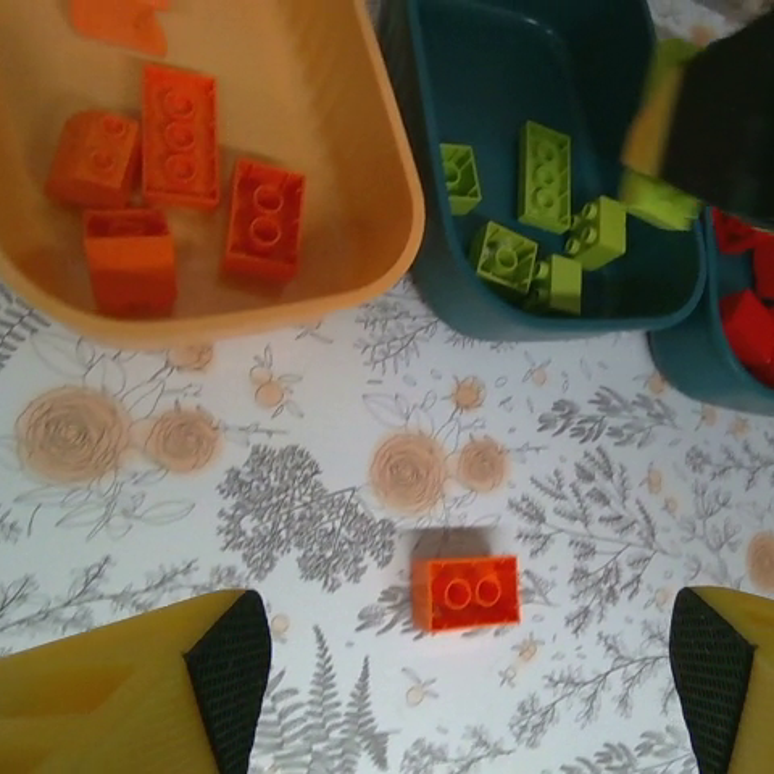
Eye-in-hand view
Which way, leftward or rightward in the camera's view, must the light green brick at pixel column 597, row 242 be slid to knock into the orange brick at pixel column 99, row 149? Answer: leftward
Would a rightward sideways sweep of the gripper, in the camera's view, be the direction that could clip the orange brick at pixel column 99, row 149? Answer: no
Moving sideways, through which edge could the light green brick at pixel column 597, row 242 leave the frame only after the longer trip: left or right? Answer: left
